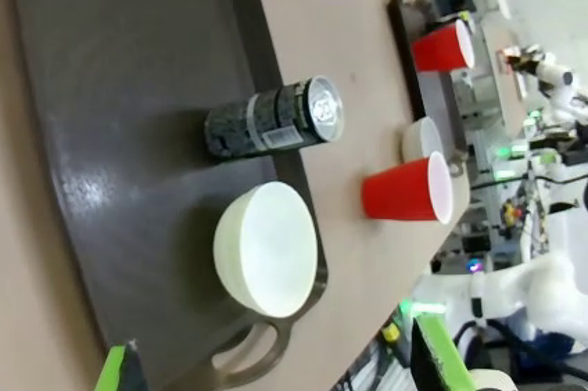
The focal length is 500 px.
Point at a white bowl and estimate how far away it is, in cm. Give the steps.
Position in the image: (265, 235)
Opposite edges: (265, 183), (265, 314)
Size in the image = 314 - 183 = 131 px
Physical size ~ 10.5 cm
Depth = focal length * physical size / size in the image = 500 * 10.5 / 131 = 40.1 cm
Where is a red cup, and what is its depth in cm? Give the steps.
Position in the image: (413, 190)
Opposite edges: (405, 219), (409, 162)
Size in the image = sqrt((409 - 405)**2 + (219 - 162)**2) = 57 px
Physical size ~ 7.6 cm
Depth = focal length * physical size / size in the image = 500 * 7.6 / 57 = 66.7 cm
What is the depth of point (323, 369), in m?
0.538
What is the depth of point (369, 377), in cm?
92.6
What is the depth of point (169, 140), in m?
0.404
